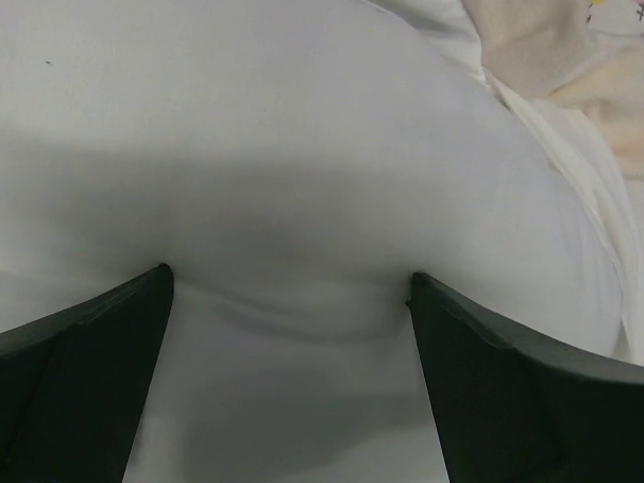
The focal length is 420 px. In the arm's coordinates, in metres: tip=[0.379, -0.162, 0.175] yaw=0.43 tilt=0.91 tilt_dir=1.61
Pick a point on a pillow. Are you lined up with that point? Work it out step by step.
Pillow: at (287, 132)
Going straight down, the gripper lands at: (290, 279)
Offset right in the picture: about -0.004 m
Offset up in the picture: about 0.051 m
Picture right, in the arm's axes = (cos(yaw), sin(yaw)) = (cos(0.43), sin(0.43)) = (0.909, 0.417)
Picture up, in the arm's axes = (-sin(yaw), cos(yaw)) = (-0.417, 0.909)
Move = offset right * picture right + offset up * picture up = -0.004 * (0.909, 0.417) + 0.051 * (-0.417, 0.909) = (-0.025, 0.045) m
Target = tip + move = (0.379, -0.162) + (-0.025, 0.045) = (0.354, -0.117) m
Length of the move = sqrt((-0.025)^2 + 0.045^2) = 0.051 m
Lined up (within 0.02 m)? 0.051 >= 0.02, so no
